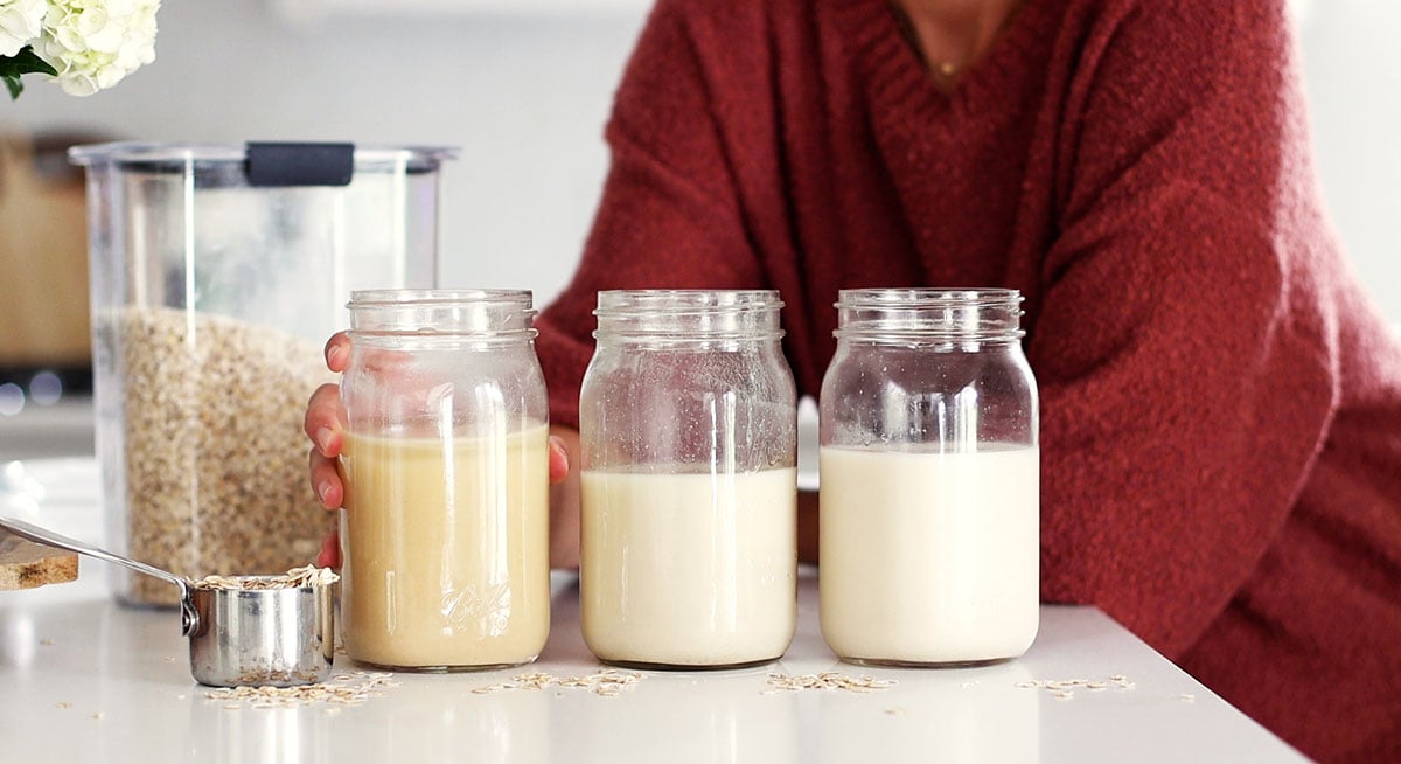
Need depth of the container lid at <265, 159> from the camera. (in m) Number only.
1.27
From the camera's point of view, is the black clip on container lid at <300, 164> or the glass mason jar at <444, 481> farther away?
black clip on container lid
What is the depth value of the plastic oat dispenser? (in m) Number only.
1.26
